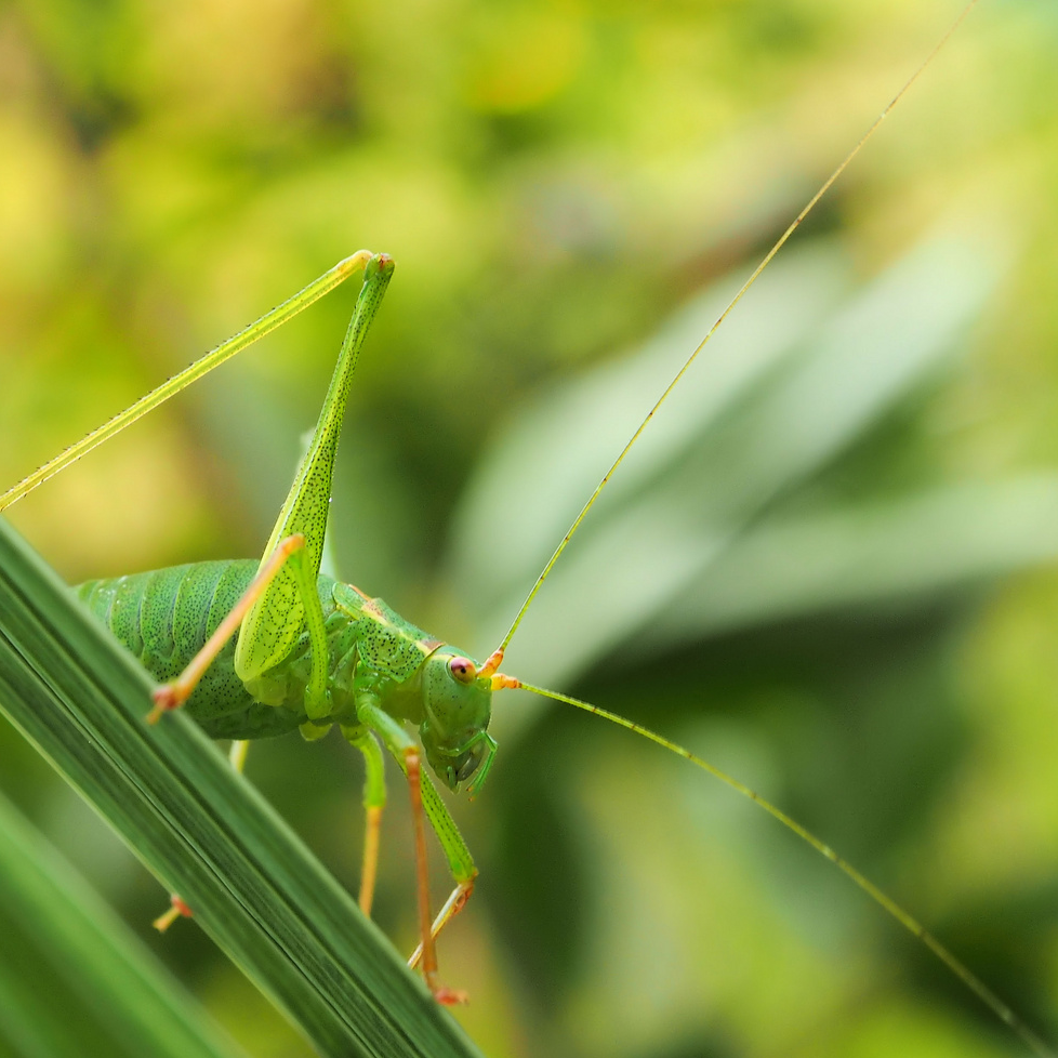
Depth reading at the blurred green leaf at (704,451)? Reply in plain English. From the lens, the blurred green leaf at (704,451) is about 3in away.
